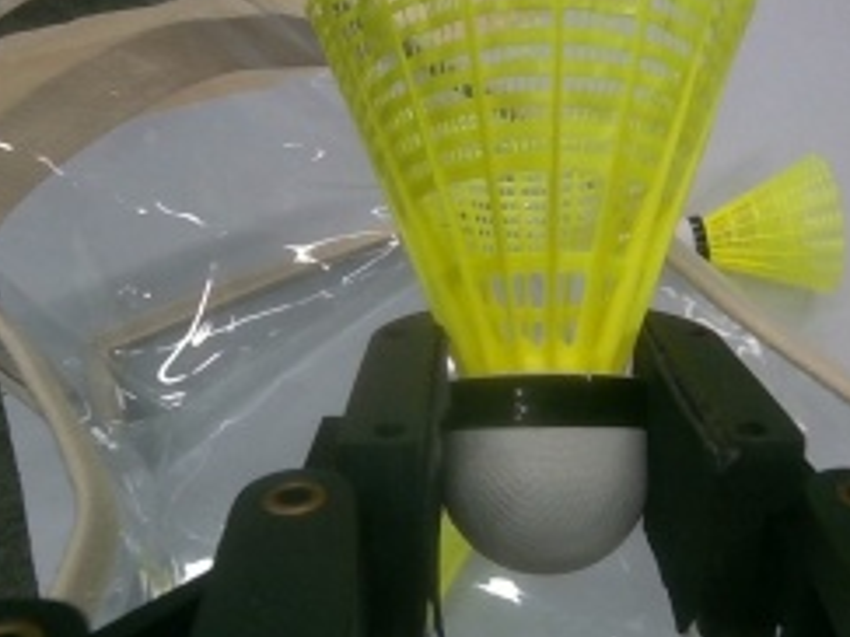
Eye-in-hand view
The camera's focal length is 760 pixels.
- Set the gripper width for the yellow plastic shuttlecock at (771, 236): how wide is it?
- Just about 0.056m.
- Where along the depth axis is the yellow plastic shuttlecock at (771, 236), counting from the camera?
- Around 0.347m.
